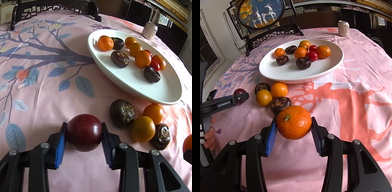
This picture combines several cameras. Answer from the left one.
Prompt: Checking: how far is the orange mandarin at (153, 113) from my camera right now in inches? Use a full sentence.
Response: The photo places the orange mandarin at (153, 113) at a depth of 5.3 inches.

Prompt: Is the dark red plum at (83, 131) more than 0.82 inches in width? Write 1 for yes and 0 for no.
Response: 1

